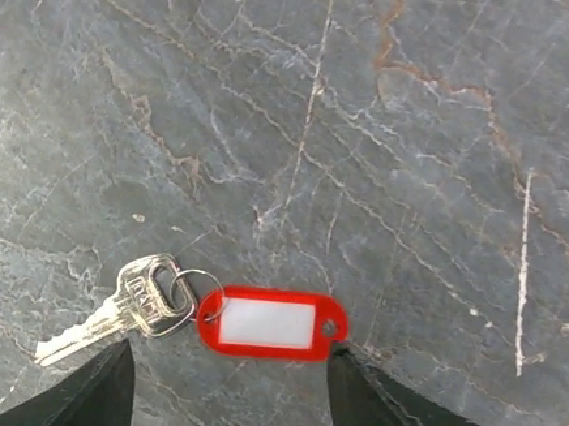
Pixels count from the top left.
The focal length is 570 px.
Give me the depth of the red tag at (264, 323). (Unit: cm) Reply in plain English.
The red tag at (264, 323) sits about 17.9 centimeters away.
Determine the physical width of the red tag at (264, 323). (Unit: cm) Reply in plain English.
Close to 2.2 centimeters.
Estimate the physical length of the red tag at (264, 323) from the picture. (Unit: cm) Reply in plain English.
close to 4.9 centimeters
